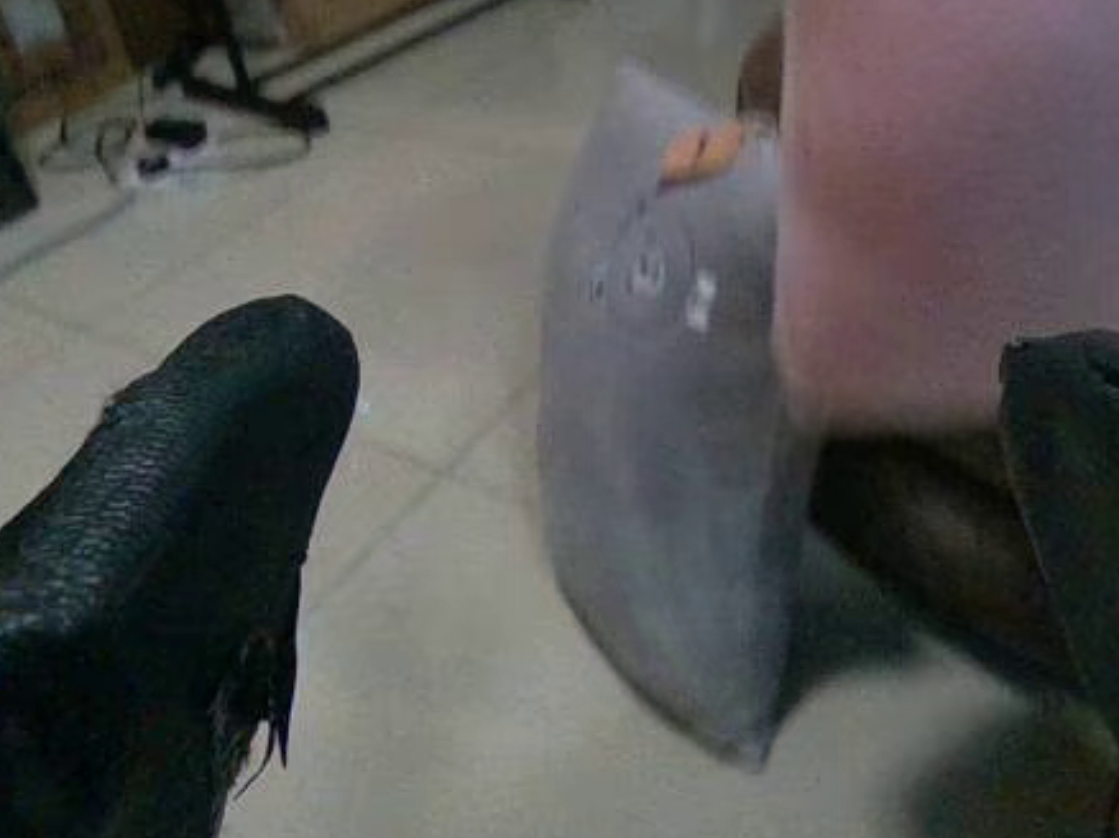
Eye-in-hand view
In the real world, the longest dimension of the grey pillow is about 0.400 m.
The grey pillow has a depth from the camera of 0.592 m.
